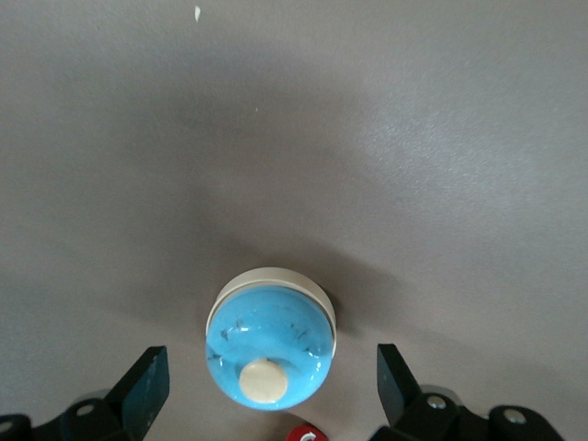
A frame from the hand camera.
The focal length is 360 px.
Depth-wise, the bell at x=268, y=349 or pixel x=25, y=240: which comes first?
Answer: bell at x=268, y=349
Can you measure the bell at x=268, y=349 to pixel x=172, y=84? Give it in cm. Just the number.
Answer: 12.1
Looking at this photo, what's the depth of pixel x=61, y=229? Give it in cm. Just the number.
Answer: 17.8
